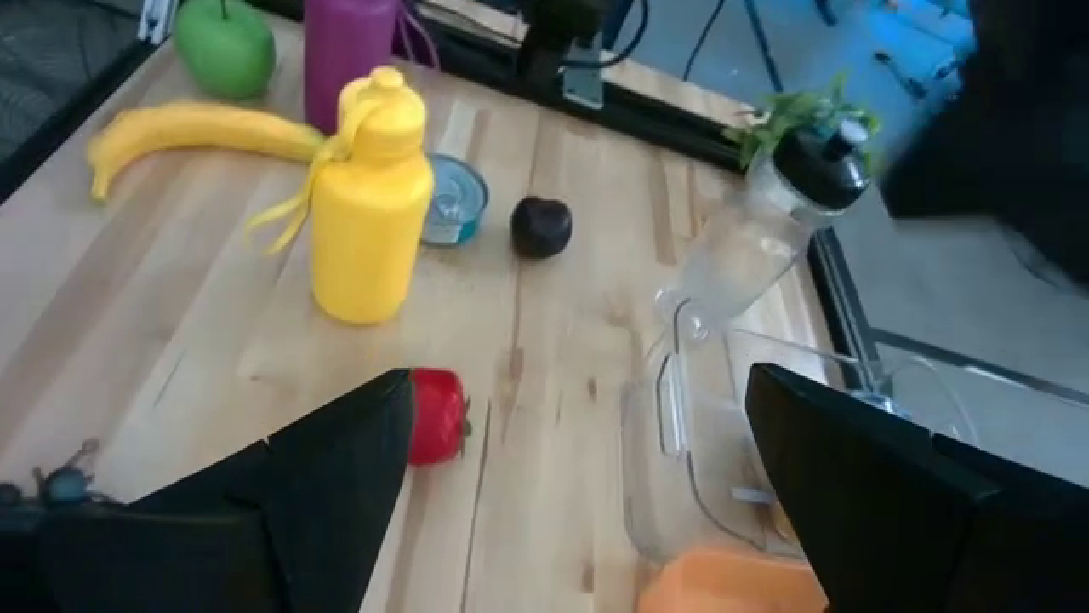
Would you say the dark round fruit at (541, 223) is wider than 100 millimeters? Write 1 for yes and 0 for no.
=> 0
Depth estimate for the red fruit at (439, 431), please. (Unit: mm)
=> 338 millimeters
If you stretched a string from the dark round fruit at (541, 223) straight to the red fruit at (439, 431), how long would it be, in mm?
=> 218 millimeters
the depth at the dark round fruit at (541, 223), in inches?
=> 19.1 inches
